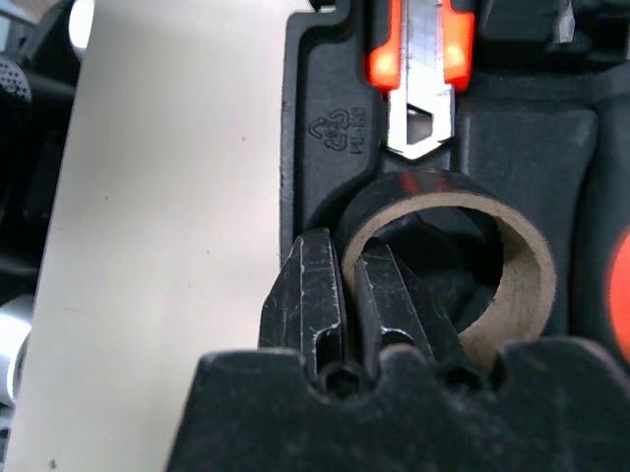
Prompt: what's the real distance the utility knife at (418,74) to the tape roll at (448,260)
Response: approximately 2.0 inches

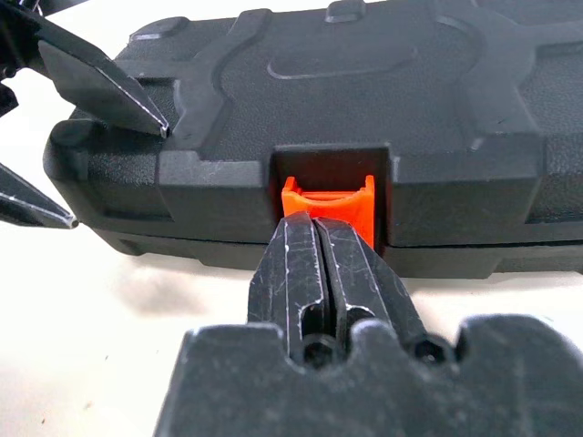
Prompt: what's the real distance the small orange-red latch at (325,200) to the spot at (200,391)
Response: approximately 2.9 inches

